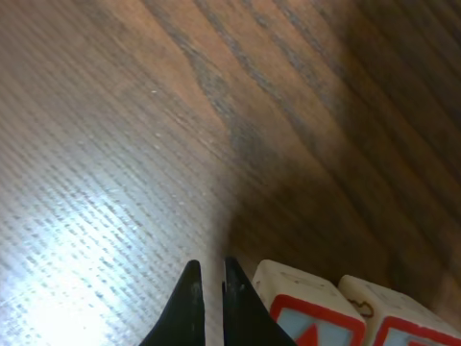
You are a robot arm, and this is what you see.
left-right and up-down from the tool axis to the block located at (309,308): Right by 3.2cm, down by 0.4cm
